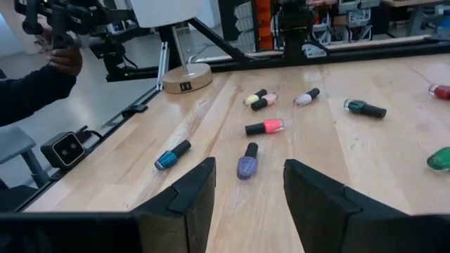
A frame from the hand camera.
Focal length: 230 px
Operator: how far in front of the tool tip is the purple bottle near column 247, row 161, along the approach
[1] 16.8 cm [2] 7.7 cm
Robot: [1] 16.8 cm
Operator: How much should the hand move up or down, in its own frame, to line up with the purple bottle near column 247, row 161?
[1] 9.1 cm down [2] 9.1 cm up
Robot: [1] 9.1 cm down
